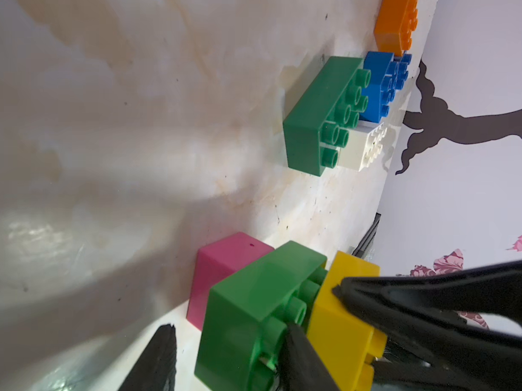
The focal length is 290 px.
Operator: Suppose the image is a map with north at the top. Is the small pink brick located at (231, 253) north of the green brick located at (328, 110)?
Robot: no
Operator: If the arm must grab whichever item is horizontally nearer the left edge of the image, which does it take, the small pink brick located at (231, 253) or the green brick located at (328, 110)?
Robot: the small pink brick
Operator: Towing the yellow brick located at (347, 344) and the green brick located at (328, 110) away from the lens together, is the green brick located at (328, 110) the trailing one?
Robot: no
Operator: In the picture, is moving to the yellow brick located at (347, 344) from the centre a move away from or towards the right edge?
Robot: towards
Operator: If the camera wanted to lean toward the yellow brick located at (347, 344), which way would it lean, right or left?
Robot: right
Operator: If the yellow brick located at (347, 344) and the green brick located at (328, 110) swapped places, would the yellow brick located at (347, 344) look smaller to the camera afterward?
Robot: yes
